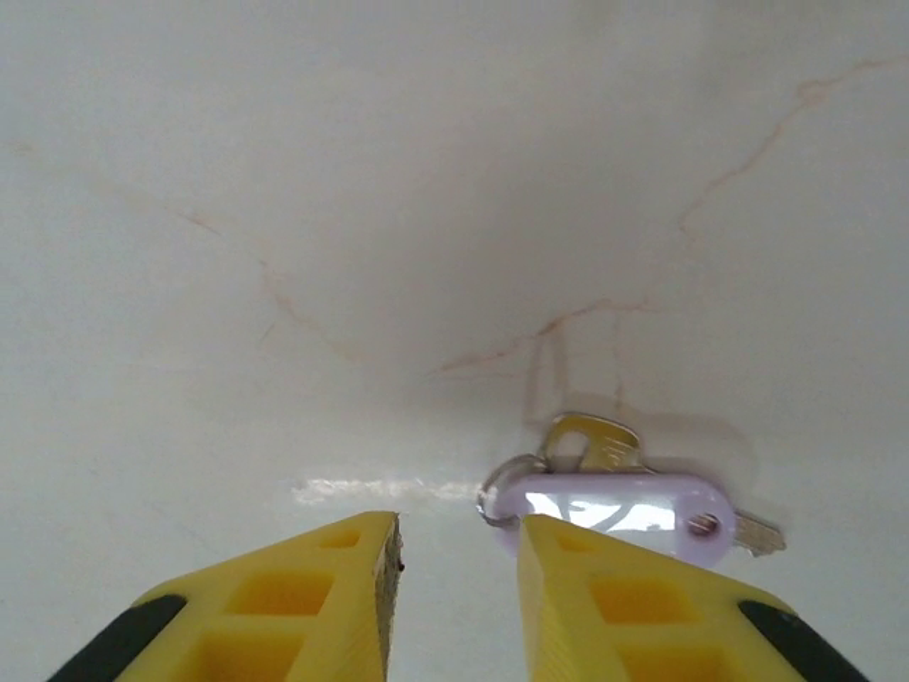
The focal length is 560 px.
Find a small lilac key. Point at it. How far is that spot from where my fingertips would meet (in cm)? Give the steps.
Where the fingertips would meet: at (459, 540), depth ≈ 9.4 cm
Small lilac key: at (673, 515), depth ≈ 11.7 cm
Ahead = object depth − fingertip depth = 11.7 − 9.4 = 2.3 cm
Right of the fingertips ≈ 4.5 cm
Down from the fingertips ≈ 0.3 cm
Straight-line distance = √(ahead² + right² + down²) = √(2.3² + 4.5² + 0.3²) = 5.1 cm
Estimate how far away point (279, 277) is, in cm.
12.1
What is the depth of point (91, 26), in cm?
11.6
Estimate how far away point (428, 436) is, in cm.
12.4
